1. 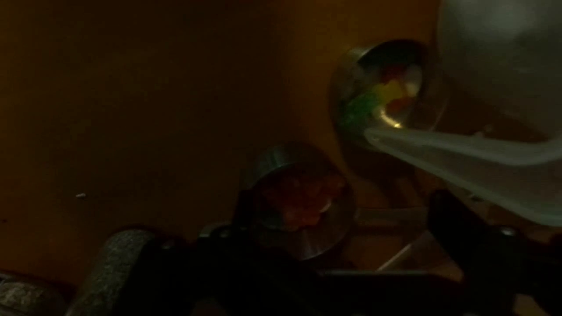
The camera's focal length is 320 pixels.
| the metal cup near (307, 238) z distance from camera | 0.210 m |
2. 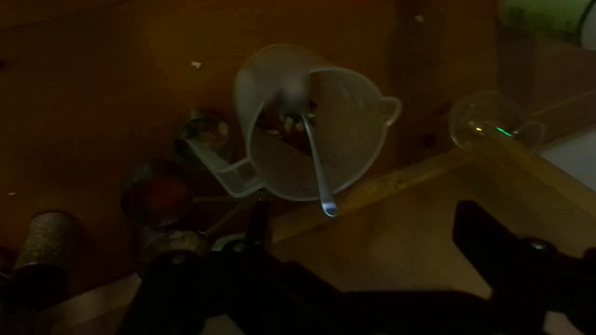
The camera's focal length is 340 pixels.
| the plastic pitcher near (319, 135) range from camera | 0.405 m |
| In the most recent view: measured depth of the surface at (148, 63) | 0.323 m |
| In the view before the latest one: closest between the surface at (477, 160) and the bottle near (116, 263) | the surface at (477, 160) |
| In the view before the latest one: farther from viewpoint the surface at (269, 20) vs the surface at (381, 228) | the surface at (381, 228) |
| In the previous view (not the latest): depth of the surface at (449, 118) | 0.212 m |
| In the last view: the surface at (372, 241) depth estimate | 0.467 m |
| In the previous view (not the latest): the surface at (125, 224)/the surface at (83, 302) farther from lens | the surface at (125, 224) |
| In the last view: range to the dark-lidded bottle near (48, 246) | 0.329 m |
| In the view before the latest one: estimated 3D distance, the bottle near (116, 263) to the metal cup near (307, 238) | 0.114 m |
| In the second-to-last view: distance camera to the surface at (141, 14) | 0.164 m |
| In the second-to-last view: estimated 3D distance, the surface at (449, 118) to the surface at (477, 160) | 0.088 m |
